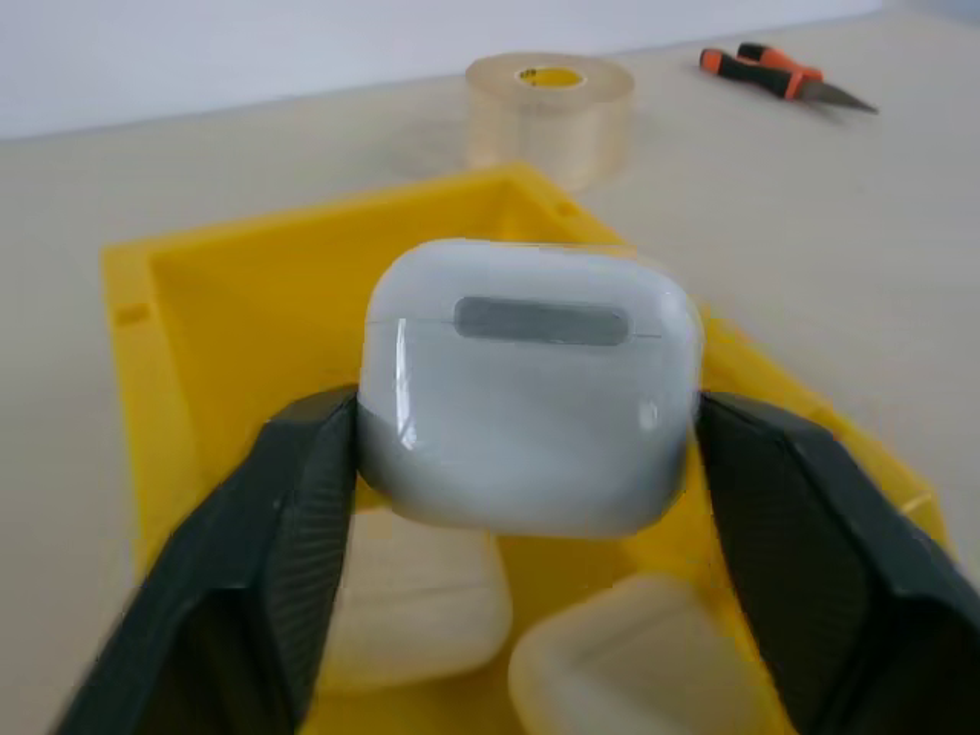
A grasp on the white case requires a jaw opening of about 5.2 cm.
